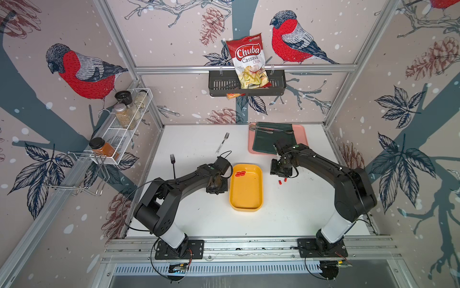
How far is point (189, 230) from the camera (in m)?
0.803
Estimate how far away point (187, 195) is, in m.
0.539
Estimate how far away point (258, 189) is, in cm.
91.8
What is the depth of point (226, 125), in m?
1.248
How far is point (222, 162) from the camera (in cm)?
74.6
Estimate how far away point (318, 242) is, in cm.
67.1
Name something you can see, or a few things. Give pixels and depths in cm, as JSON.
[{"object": "dark green cloth napkin", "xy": [268, 143], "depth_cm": 111.9}, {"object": "iridescent metal spoon", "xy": [254, 128], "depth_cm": 120.5}, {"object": "silver fork", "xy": [226, 136], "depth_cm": 115.8}, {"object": "pink plastic tray", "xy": [300, 131], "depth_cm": 117.9}]
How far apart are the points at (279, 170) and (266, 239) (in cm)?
31.2
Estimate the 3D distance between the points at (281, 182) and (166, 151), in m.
0.719
